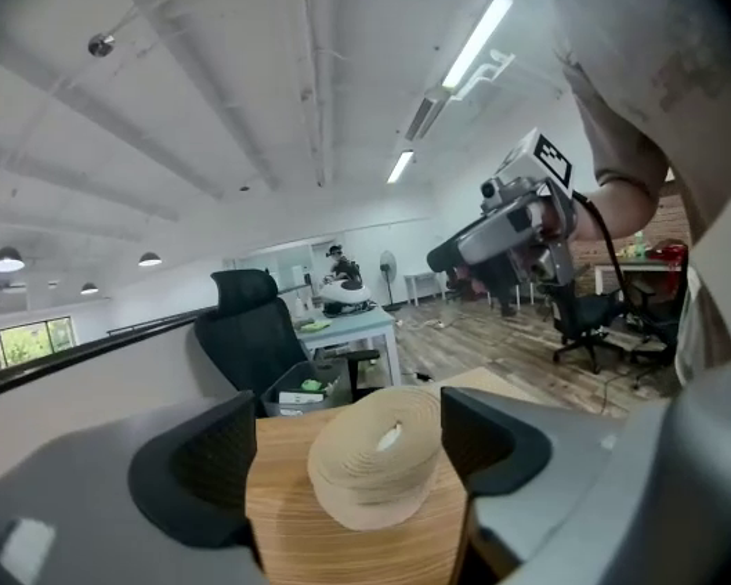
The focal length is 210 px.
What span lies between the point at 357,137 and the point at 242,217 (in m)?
3.532

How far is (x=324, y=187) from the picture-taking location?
506.6 cm

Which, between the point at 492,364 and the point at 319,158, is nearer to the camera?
the point at 492,364

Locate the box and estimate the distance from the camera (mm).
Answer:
[376, 476], 177 mm

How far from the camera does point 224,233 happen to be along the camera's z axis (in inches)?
188.25

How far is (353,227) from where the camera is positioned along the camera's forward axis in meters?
5.284

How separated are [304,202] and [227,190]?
6.650ft

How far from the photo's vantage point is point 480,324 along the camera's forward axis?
291.3cm

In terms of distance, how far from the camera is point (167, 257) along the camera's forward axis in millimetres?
4523

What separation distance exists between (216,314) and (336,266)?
9.434 feet

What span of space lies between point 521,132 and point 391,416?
4213 millimetres

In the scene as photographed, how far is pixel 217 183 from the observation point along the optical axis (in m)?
3.885

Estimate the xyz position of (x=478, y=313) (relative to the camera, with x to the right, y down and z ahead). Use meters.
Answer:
(1.994, 0.360, 3.430)

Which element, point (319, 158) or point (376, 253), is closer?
point (319, 158)

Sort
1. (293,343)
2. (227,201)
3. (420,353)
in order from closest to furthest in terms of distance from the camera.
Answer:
(293,343) < (420,353) < (227,201)

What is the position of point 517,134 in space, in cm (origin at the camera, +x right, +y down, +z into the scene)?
(247.1, -252.4, 247.8)

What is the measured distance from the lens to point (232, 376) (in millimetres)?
607

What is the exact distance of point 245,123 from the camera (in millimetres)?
2450
